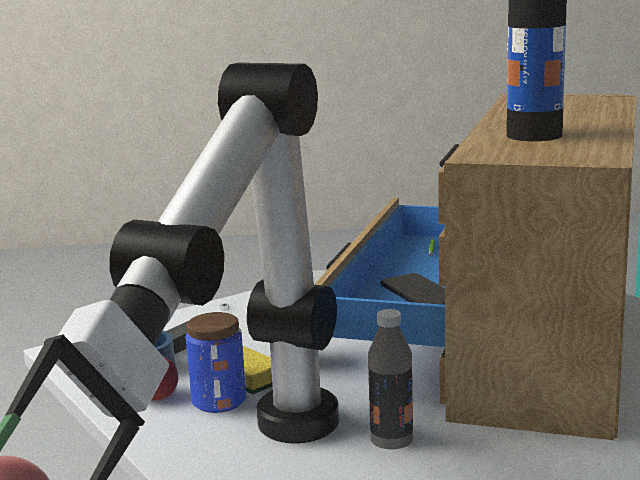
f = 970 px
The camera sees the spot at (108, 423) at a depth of 136 centimetres.
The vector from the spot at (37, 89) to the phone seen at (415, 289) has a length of 318 centimetres.
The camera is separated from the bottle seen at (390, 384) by 123 centimetres.
